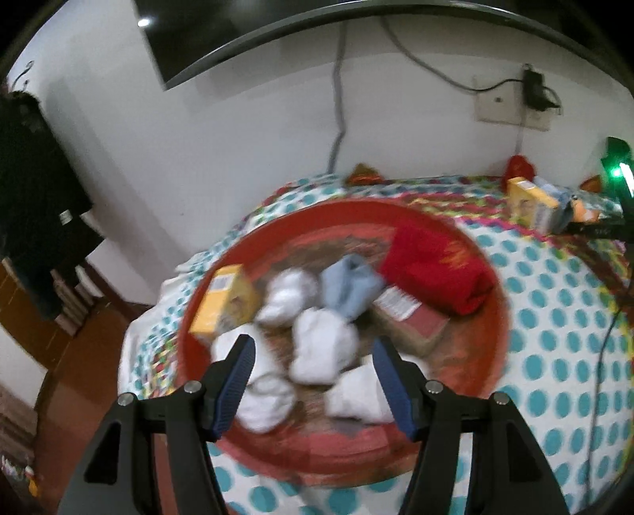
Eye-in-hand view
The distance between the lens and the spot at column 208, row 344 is 215 mm.
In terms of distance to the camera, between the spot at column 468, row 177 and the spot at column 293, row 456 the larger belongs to the spot at column 468, row 177.
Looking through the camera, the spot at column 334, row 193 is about 382 mm away.
